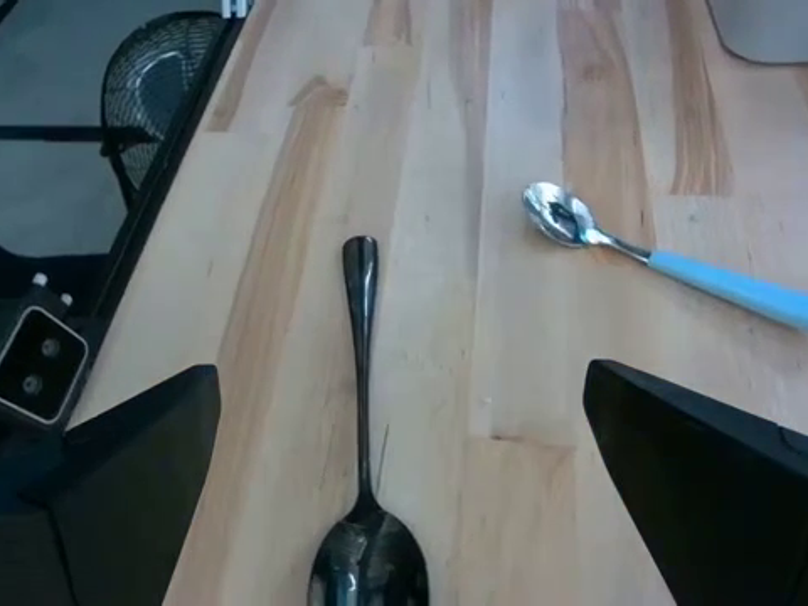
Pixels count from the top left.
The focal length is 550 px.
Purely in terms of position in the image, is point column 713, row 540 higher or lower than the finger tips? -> In the image, point column 713, row 540 appears lower than the finger tips.
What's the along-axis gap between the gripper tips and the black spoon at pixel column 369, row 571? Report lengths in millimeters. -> Roughly 51 mm ahead of the tips.
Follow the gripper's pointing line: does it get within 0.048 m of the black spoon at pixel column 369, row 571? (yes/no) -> no
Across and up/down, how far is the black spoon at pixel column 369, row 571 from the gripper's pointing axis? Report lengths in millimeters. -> You'd move 9 mm to the left and 102 mm down.
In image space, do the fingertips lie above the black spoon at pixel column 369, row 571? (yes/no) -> Yes.
